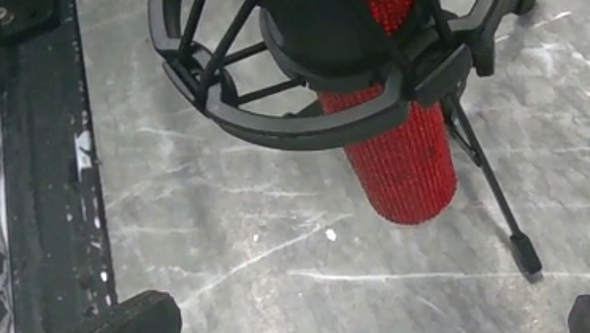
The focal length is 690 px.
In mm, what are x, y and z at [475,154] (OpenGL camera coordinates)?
(103, 7, -384)

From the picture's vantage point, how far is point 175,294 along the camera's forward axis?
0.410 m

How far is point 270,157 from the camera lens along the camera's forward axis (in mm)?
433

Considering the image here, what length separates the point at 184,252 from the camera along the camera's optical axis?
1.380 ft

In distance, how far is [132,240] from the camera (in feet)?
1.433

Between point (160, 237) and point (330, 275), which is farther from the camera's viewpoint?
point (160, 237)

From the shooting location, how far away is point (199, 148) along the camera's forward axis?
17.87 inches

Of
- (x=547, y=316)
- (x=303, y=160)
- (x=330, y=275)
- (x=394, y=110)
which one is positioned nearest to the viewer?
(x=394, y=110)

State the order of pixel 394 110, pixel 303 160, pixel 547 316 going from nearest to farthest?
pixel 394 110 → pixel 547 316 → pixel 303 160

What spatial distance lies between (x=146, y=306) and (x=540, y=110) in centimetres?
30.9

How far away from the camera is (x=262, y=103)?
45.5cm

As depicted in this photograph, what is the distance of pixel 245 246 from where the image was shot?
0.409 m

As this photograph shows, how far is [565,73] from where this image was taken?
0.393m

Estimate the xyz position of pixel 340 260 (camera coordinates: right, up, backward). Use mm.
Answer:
(26, -53, -385)

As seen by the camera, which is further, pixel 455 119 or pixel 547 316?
pixel 455 119

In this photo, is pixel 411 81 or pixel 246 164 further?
pixel 246 164

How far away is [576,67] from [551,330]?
0.160 m

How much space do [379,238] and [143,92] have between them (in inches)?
8.01

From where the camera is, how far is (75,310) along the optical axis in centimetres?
42.5

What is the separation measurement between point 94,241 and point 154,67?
129mm

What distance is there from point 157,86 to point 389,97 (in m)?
0.335

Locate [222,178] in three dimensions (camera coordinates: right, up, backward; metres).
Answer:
(-0.043, -0.008, -0.437)

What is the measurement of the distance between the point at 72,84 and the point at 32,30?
6.2cm
